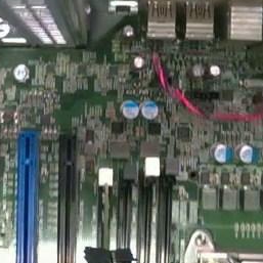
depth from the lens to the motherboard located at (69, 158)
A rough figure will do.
around 20 centimetres
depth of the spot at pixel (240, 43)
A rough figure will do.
around 19 centimetres
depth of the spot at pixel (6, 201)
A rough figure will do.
around 20 centimetres
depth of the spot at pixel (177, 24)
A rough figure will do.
around 20 centimetres
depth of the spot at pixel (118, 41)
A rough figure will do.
around 20 centimetres
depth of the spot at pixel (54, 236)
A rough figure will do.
around 21 centimetres
